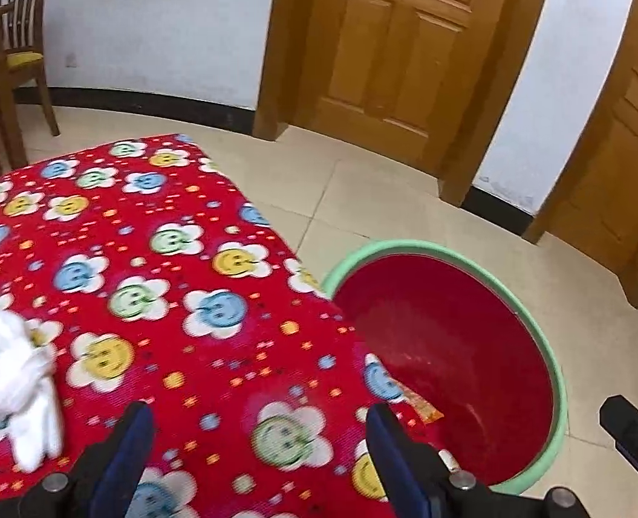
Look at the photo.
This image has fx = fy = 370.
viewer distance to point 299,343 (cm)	21.0
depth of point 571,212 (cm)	160.5
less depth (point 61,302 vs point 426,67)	point 61,302
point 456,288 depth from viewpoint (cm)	37.2
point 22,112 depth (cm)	157.0
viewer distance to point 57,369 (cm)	15.9
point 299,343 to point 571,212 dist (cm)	196.0
